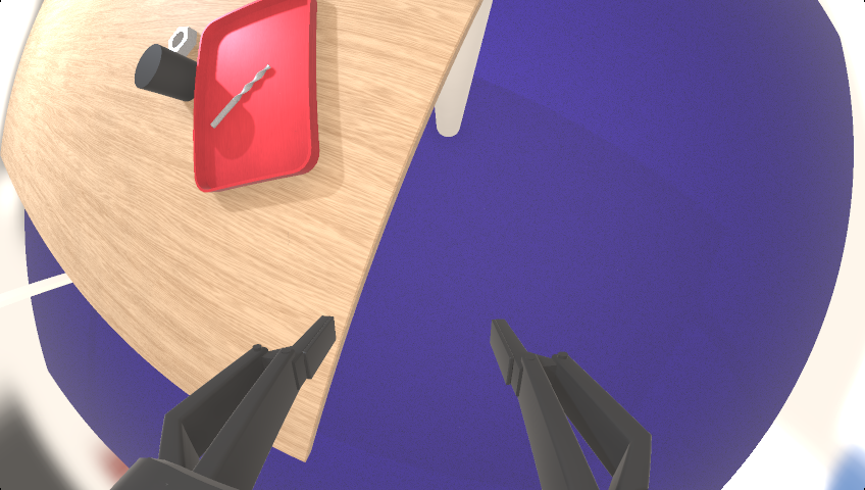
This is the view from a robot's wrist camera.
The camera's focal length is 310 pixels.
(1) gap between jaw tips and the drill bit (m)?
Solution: 0.308
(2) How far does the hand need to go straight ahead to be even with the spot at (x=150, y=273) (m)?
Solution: 0.147
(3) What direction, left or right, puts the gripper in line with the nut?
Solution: left
